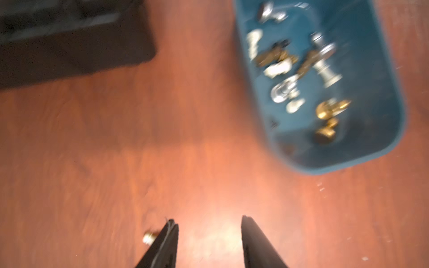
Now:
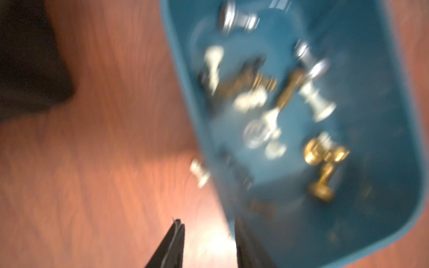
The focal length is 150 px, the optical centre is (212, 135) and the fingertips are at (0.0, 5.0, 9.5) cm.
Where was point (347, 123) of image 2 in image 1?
[349, 89]
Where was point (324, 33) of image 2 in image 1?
[333, 26]
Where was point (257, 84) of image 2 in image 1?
[282, 58]
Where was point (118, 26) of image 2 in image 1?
[188, 14]
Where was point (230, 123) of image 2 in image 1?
[262, 84]
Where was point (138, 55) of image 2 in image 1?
[200, 33]
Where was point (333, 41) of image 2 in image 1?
[340, 29]
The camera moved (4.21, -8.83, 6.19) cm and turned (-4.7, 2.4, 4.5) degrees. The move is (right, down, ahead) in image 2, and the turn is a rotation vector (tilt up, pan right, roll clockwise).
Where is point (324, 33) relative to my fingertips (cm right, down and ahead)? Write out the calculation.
In image 1: (333, 26)
Lens distortion: small, but non-square pixels can throw off triangulation
Depth ≈ 16.3 cm
Right of the camera ≈ 12.3 cm
Down from the camera ≈ -10.4 cm
From the fingertips = (right, down, depth) − fingertips = (12.3, -10.4, 16.3) − (0.0, 5.0, 9.5) = (12.3, -15.4, 6.8) cm
Between the fingers? no
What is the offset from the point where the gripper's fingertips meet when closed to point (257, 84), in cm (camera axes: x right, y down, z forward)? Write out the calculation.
In image 1: (282, 58)
Lens distortion: small, but non-square pixels can throw off triangulation
Depth ≈ 16.7 cm
Right of the camera ≈ 5.0 cm
Down from the camera ≈ -5.3 cm
From the fingertips = (right, down, depth) − fingertips = (5.0, -5.3, 16.7) − (0.0, 5.0, 9.5) = (5.0, -10.3, 7.2) cm
Between the fingers? no
